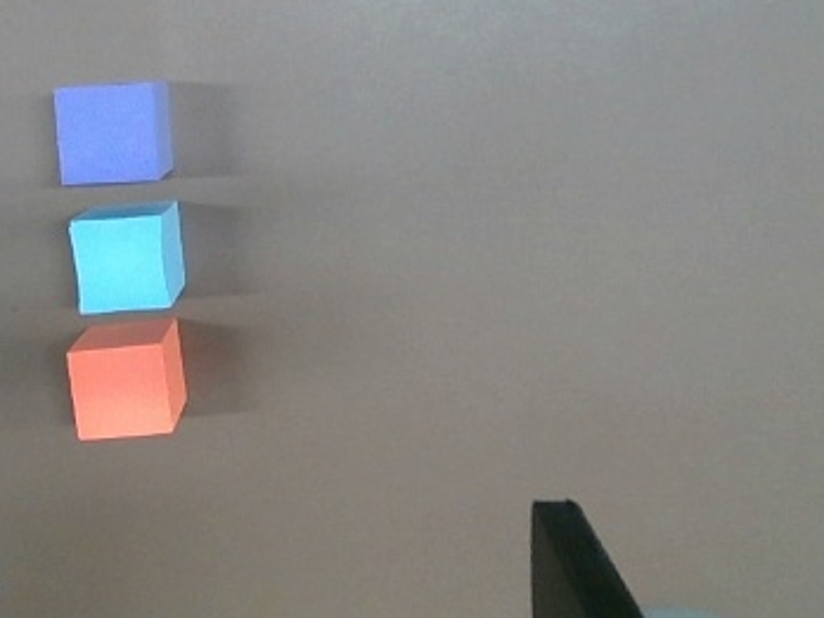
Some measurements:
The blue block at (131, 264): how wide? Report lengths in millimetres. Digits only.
66
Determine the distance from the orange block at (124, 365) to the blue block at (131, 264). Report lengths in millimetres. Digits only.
66
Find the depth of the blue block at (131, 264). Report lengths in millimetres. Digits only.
577
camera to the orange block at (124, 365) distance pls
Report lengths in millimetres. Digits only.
584
